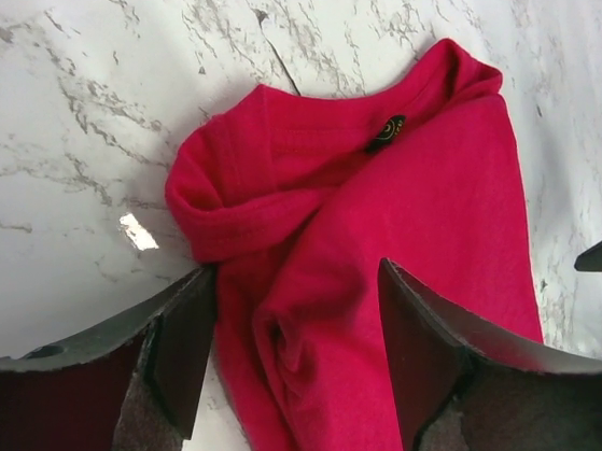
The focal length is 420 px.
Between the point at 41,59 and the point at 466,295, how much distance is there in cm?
21.6

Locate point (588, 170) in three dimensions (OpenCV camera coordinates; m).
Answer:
(0.311, -0.059, 0.452)

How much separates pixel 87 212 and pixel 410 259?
0.134 meters

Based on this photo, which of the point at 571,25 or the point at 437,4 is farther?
the point at 571,25

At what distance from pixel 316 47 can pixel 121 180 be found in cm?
10.4

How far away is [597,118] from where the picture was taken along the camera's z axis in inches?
18.41

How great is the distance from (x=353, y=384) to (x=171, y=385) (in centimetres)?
8.3

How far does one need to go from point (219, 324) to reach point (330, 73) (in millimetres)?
119

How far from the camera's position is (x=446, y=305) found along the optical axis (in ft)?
0.332

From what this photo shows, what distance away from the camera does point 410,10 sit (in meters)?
0.229

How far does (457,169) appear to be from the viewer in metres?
0.218

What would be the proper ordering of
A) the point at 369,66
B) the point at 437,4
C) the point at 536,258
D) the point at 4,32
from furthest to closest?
the point at 536,258, the point at 437,4, the point at 369,66, the point at 4,32

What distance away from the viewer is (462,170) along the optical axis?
0.726 feet

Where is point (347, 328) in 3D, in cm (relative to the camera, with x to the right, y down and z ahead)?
(1.7, 3.9, 15.9)

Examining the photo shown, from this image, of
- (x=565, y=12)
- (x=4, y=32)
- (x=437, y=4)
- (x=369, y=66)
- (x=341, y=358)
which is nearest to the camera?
(x=4, y=32)

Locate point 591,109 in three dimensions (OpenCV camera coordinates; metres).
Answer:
(0.317, -0.127, 0.454)

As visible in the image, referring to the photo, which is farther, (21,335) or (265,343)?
(265,343)

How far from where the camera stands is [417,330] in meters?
0.101

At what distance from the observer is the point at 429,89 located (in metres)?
0.227

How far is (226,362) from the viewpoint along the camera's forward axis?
15.3 cm

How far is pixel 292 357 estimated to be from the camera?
0.145 meters

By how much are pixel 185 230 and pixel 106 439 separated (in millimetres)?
80

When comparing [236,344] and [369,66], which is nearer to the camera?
[236,344]
